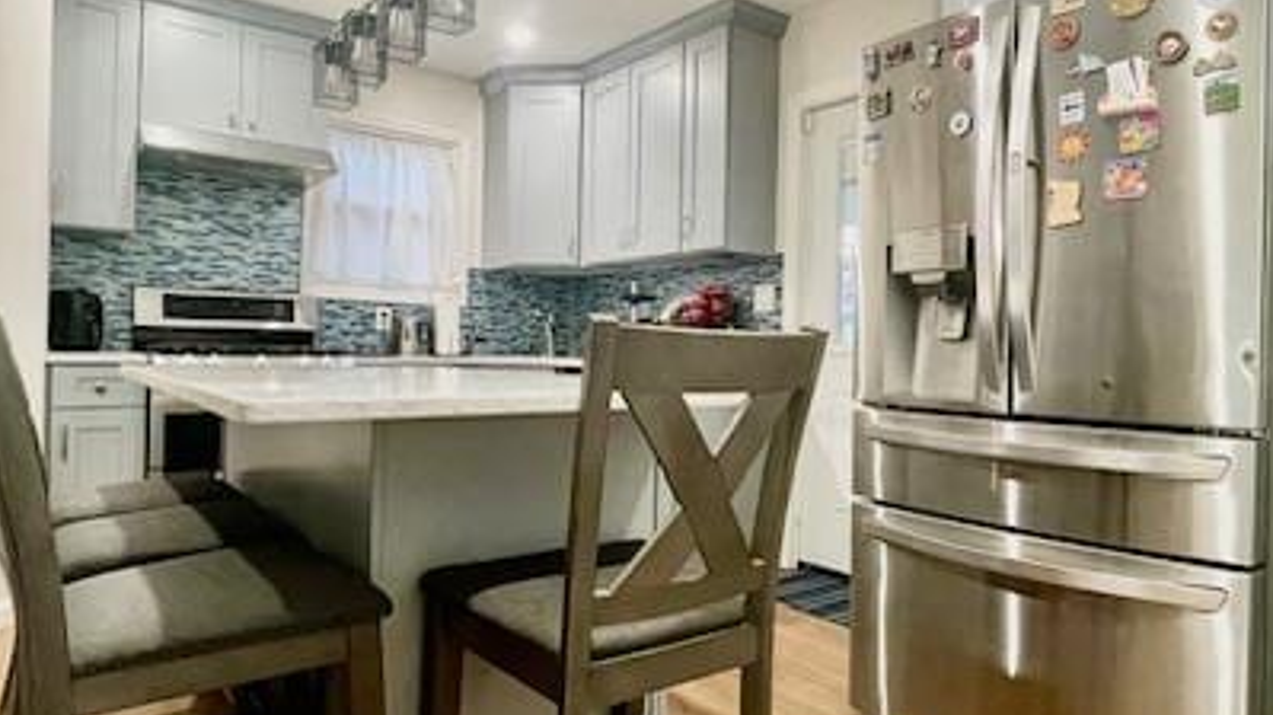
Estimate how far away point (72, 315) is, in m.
3.545
